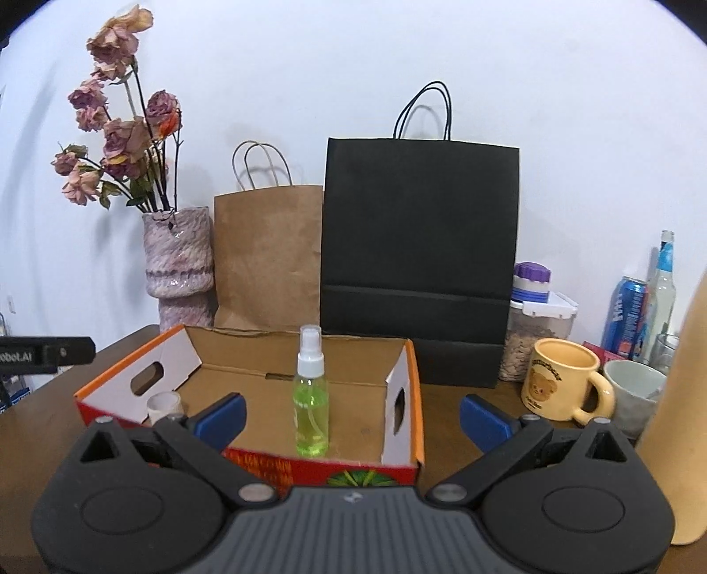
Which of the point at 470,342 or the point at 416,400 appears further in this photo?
the point at 470,342

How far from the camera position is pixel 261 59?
443 mm

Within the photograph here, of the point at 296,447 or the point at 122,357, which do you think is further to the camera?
the point at 122,357

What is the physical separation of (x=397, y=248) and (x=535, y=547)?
391mm

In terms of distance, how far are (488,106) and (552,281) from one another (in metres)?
0.310

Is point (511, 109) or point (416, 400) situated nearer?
point (416, 400)

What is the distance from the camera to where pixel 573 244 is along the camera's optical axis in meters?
0.454

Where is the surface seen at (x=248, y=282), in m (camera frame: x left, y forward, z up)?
(0.173, 0.508, 0.059)

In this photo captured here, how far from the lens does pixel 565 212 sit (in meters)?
0.441

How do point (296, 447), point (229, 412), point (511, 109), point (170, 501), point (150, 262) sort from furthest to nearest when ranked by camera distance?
point (150, 262) → point (511, 109) → point (296, 447) → point (229, 412) → point (170, 501)

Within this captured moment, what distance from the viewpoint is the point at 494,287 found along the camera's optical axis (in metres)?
0.392

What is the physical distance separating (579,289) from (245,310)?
0.577 meters

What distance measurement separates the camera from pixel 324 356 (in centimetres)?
42.8

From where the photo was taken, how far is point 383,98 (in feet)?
1.444

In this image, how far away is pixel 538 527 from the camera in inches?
1.64

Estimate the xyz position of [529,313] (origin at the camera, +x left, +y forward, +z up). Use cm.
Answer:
(-22.9, 39.0, 0.8)

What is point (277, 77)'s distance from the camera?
1.488 feet

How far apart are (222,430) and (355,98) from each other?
528 millimetres

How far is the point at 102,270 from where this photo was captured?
66.2 centimetres

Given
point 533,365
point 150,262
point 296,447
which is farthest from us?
point 150,262

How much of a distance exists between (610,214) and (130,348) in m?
0.899

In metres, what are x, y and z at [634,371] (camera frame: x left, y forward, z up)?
(-0.394, 0.334, -0.075)

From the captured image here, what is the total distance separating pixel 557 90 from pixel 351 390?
591 mm
